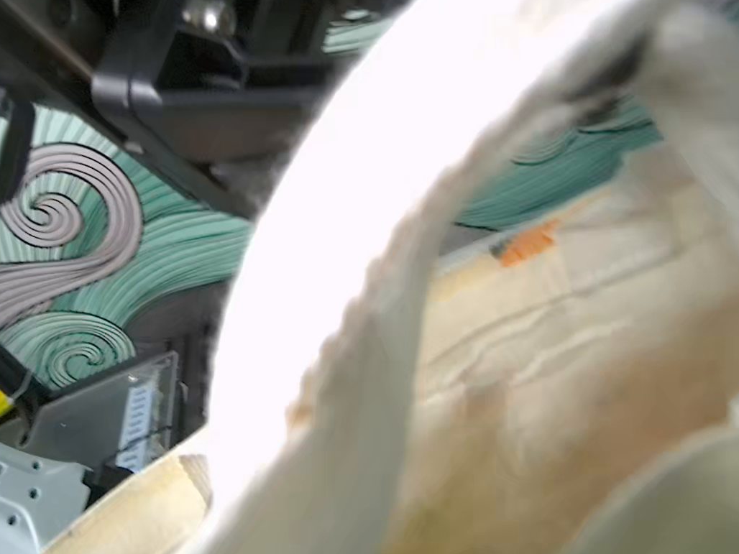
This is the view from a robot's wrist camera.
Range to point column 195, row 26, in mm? 77 millimetres.
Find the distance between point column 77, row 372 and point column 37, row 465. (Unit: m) 0.397 metres.
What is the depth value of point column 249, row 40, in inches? 3.3 inches.
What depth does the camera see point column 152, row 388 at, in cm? 61.9 centimetres.
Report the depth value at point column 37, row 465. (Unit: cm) 32.0 centimetres.
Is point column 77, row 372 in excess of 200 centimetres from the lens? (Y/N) N.
